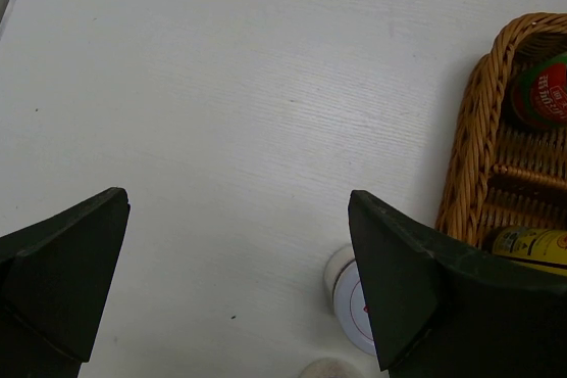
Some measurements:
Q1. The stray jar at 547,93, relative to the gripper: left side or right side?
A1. Easy: right.

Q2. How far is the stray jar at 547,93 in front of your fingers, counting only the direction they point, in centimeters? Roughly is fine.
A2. The stray jar at 547,93: 13 centimeters.

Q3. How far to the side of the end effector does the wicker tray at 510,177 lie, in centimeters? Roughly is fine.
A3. Close to 19 centimeters to the right.

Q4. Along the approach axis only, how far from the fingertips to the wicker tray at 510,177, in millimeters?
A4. 85 millimeters or so.

